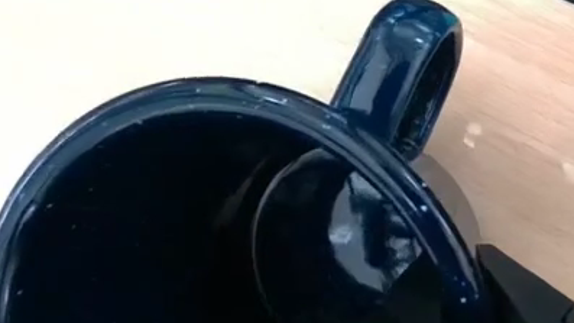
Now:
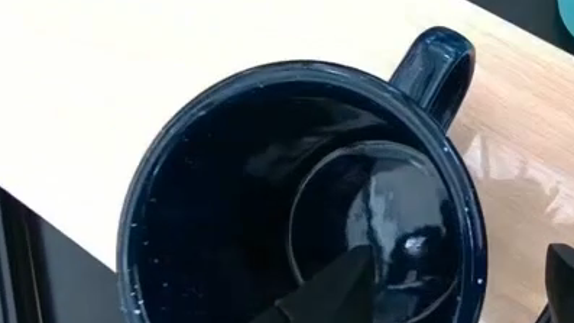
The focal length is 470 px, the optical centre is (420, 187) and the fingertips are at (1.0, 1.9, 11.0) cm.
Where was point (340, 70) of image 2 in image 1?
[257, 89]
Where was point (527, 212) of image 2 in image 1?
[545, 220]
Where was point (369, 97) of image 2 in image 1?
[301, 130]
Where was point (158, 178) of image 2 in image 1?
[17, 269]
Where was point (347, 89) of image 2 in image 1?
[267, 119]
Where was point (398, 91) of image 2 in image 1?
[343, 117]
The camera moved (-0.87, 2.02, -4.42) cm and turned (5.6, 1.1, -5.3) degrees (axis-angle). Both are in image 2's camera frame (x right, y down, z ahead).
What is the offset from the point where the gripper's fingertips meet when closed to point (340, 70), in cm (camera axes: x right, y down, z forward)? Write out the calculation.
Match in image 1: (257, 89)
Lens distortion: small
Without the rotation = (257, 89) rotated by (-5.6, -1.1, 5.3) degrees = (257, 121)
Shift in x = 257 − 340 = -83 px
Pixels from centre = 257 − 420 = -163 px
Depth = (focal length × move right − pixels from centre × move ahead) / shift = (470 × (-0.87) − (-163) × (-4.42)) / (-83) = (-408.9 − 720.46) / (-83) = -1129.36 / (-83) = 13.6 cm
Right of the camera = (x − centre x) × depth / focal length = (340 − 420) × 13.6 / 470 = -2.3 cm
Down from the camera = (y − centre y) × depth / focal length = (70 − 187) × 13.6 / 470 = -3.4 cm
From the fingertips = (right, down, depth) − fingertips = (-2.3, -3.4, 13.6) − (1.0, 1.9, 11.0) = (-3.3, -5.3, 2.6) cm
Between the fingers? no
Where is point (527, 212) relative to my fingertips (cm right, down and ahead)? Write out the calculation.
Match in image 1: (545, 220)
Lens distortion: small
Without the rotation = (545, 220) rotated by (-5.6, -1.1, 5.3) degrees = (531, 277)
Shift in y = 277 − 212 = 65 px
Pixels from centre = 277 − 187 = 90 px
Depth = (focal length × move down − pixels from centre × move ahead) / shift = (470 × 2.02 − 90 × (-4.42)) / 65 = (949.4 − (-397.8)) / 65 = 1347.2 / 65 = 20.7 cm
Right of the camera = (x − centre x) × depth / focal length = (527 − 420) × 20.7 / 470 = 4.7 cm
Down from the camera = (y − centre y) × depth / focal length = (212 − 187) × 20.7 / 470 = 1.1 cm
From the fingertips = (right, down, depth) − fingertips = (4.7, 1.1, 20.7) − (1.0, 1.9, 11.0) = (3.7, -0.8, 9.7) cm
Between the fingers? no
